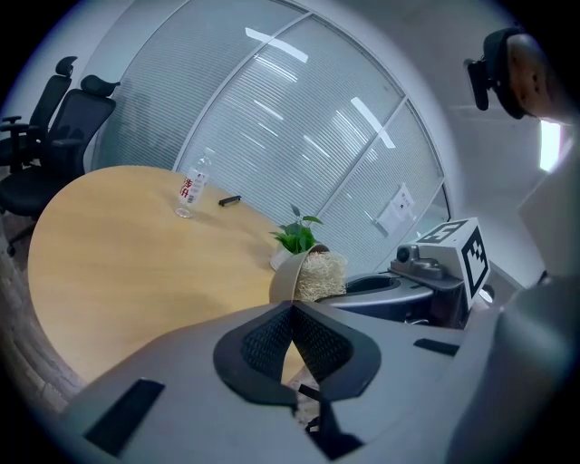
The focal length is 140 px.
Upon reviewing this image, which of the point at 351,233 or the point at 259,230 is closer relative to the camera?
the point at 259,230

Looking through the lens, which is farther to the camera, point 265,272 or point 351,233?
point 351,233

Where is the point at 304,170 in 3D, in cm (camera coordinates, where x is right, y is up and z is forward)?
(9.6, 43.9, 90.5)

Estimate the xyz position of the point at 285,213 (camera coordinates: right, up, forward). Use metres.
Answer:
(-0.039, 0.147, 0.994)

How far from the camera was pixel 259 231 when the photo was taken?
0.66m

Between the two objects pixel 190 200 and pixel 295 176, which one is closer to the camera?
pixel 190 200

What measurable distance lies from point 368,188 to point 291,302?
3.924 feet

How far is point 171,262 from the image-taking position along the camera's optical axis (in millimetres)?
241

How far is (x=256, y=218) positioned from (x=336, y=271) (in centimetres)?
69.4

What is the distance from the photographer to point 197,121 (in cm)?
64.0

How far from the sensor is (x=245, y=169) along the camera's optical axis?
2.763ft

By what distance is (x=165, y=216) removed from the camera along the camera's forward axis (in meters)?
0.32

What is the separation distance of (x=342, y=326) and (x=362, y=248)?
52.59 inches

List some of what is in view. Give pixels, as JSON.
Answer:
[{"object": "bowl", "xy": [286, 276]}]

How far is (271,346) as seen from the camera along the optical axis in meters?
0.07

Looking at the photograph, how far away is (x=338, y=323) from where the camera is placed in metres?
0.07

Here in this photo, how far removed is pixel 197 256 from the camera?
30.2 centimetres

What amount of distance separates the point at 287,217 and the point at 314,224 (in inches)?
9.13
